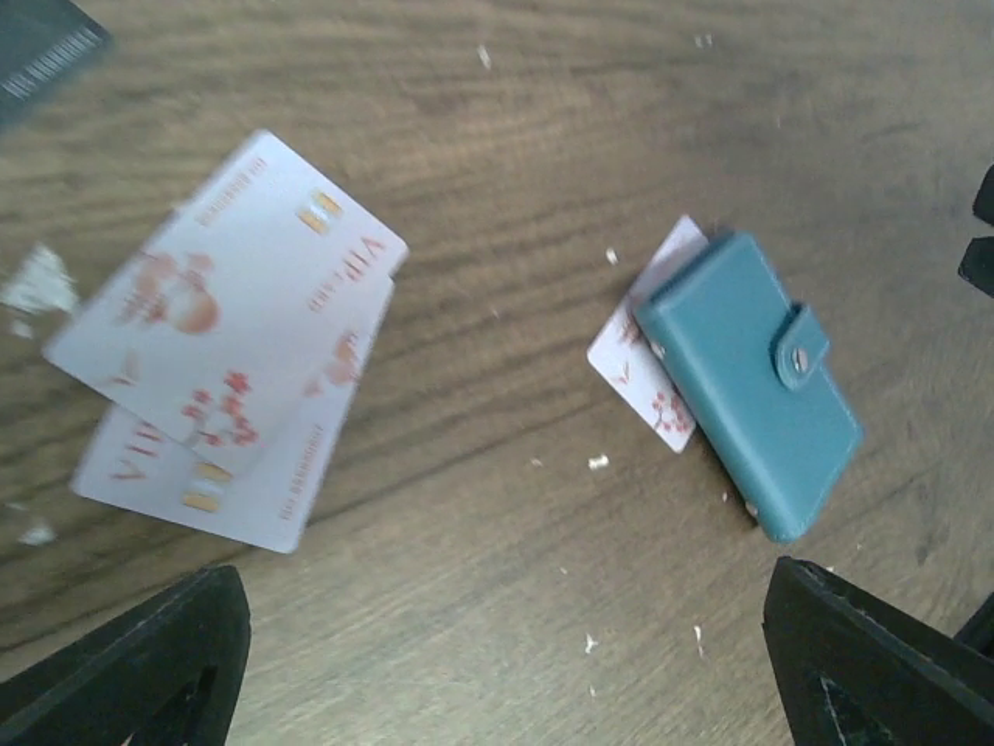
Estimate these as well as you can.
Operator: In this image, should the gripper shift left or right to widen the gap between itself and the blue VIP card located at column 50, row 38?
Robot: Right
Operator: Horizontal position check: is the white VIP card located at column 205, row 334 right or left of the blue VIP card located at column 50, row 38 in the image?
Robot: Right
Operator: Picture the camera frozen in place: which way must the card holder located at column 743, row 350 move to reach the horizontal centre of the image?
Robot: Left
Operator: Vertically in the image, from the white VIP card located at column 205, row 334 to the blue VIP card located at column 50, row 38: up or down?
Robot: Up
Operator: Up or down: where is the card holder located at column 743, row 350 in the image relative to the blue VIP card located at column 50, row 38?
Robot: Down
